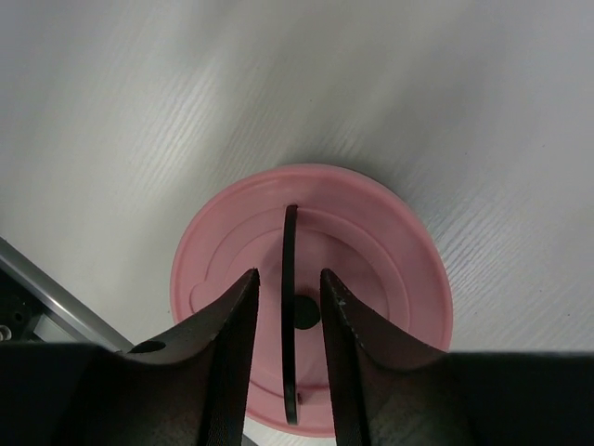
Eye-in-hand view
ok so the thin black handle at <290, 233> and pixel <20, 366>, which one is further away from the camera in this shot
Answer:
thin black handle at <290, 233>
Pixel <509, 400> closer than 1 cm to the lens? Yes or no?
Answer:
no
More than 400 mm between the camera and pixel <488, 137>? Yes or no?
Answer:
no
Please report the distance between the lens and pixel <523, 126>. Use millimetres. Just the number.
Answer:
185
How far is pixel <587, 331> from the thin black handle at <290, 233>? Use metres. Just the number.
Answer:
0.182
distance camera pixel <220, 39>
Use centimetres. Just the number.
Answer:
21.1
